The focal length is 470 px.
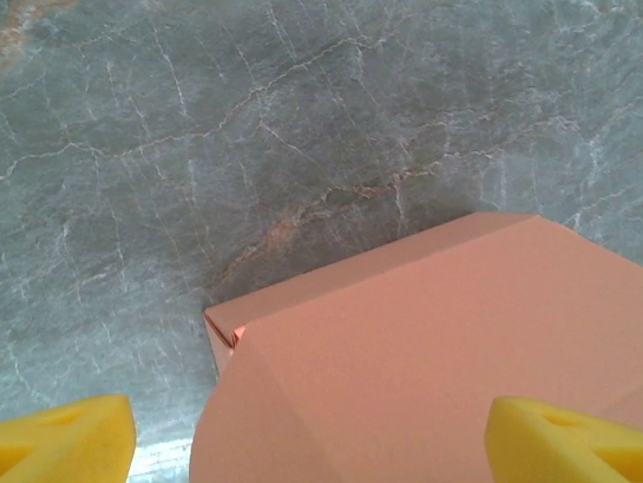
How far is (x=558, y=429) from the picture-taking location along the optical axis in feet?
0.249

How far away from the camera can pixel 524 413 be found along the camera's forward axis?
8.2 cm

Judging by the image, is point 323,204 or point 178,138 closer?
point 178,138

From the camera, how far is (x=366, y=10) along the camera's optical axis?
198 millimetres

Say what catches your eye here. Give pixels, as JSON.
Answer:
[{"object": "box", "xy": [439, 363]}]

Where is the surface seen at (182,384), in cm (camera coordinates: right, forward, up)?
(-5.6, 18.5, -5.8)

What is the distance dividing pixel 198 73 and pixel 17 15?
58 millimetres

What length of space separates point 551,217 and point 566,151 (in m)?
0.039

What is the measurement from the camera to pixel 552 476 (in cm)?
7.2

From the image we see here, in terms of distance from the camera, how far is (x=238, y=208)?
0.185m

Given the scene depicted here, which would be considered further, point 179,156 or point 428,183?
point 428,183

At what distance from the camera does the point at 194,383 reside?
187mm

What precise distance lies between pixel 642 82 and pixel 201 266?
0.297 m

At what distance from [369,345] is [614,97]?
0.248m

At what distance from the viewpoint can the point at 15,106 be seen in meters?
0.144

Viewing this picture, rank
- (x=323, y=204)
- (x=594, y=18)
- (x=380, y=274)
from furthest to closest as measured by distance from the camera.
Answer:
(x=594, y=18) → (x=323, y=204) → (x=380, y=274)

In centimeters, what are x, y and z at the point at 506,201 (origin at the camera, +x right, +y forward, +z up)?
(10.1, 25.7, 2.2)

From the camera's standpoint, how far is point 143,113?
162 millimetres
